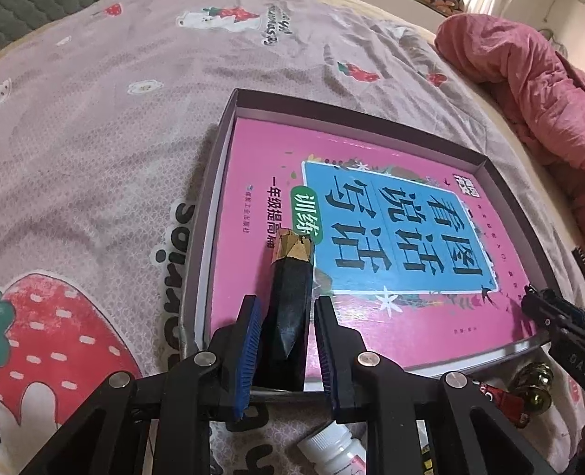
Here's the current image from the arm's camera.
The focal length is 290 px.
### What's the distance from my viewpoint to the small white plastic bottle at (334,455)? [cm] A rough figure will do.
10 cm

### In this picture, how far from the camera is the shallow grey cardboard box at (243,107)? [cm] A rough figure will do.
23 cm

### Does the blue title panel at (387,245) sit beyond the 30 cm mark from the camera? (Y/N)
N

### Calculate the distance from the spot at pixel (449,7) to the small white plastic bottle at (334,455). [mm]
3281 mm

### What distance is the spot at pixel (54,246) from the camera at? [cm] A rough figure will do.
13 cm

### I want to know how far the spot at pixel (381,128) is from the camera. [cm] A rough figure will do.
26 cm

